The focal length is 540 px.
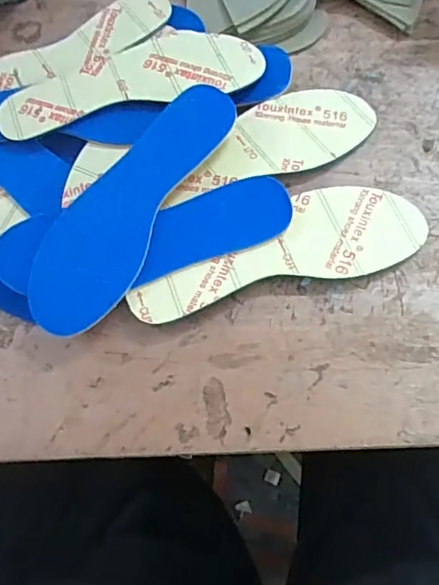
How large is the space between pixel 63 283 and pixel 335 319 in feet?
0.631

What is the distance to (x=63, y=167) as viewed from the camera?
417 mm

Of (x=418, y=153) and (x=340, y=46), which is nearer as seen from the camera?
(x=418, y=153)

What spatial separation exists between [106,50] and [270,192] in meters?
0.198

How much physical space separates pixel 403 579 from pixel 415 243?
0.844ft

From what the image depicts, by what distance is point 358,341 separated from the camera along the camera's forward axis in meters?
0.368

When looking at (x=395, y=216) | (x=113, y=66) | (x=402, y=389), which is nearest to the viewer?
(x=402, y=389)

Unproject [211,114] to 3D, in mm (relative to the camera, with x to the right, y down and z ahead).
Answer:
(-6, -136, 407)

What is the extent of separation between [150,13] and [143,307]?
0.878 feet

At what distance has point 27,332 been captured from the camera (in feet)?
1.318

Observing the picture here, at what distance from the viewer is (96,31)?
0.462m

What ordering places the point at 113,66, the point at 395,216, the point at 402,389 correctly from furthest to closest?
the point at 113,66 > the point at 395,216 > the point at 402,389

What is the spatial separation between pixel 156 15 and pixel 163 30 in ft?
0.055

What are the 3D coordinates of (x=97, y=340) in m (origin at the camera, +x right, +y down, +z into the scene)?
(-0.089, 0.035, 0.394)

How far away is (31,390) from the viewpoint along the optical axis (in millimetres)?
386

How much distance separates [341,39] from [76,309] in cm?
32.5

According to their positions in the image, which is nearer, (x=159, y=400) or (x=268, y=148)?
(x=159, y=400)

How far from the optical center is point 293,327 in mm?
378

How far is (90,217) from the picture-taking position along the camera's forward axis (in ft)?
1.301

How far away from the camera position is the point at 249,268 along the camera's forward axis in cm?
38.2

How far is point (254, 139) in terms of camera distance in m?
0.420

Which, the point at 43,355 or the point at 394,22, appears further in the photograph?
the point at 394,22

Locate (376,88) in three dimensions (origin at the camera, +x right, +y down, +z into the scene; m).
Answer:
(0.130, -0.169, 0.442)
